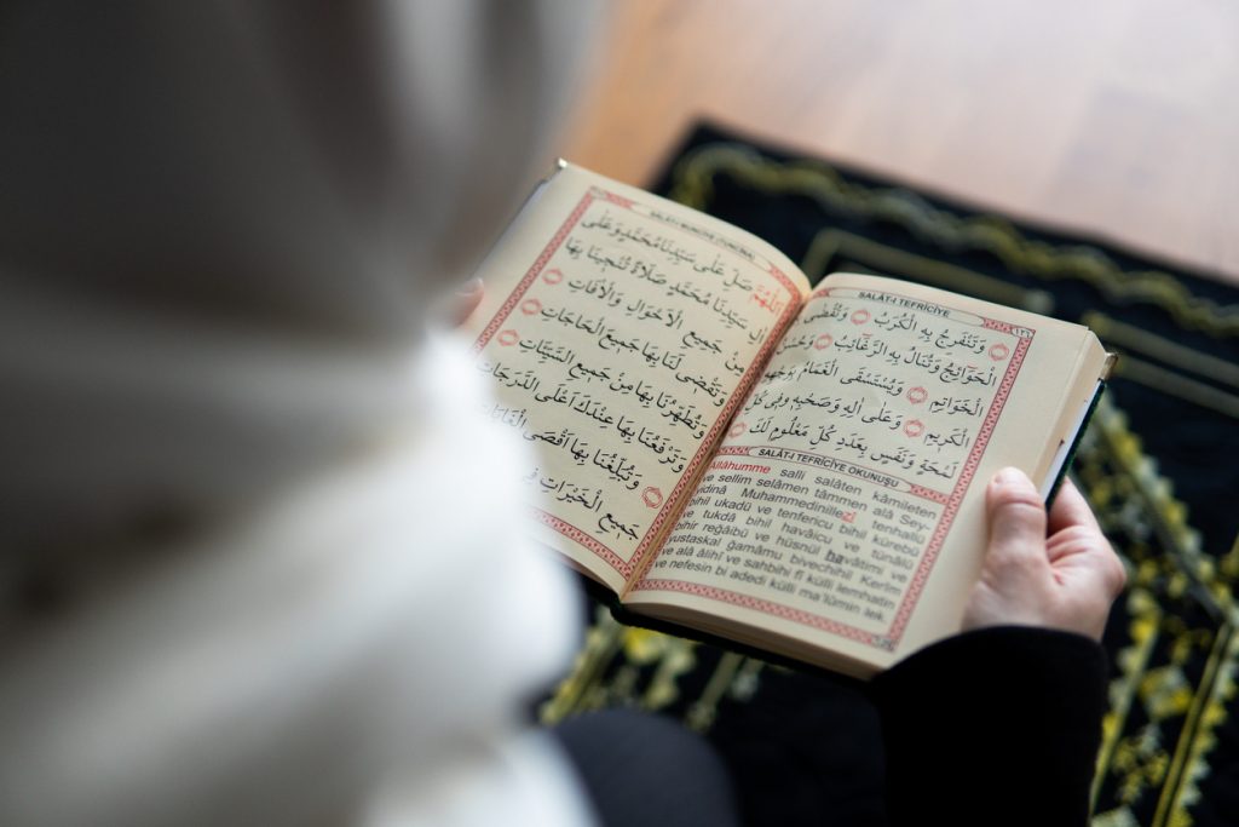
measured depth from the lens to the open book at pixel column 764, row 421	61 cm.
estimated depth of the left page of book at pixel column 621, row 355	63 cm.
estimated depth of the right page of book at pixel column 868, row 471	58 cm.
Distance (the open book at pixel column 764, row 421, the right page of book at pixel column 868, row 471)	5 cm.
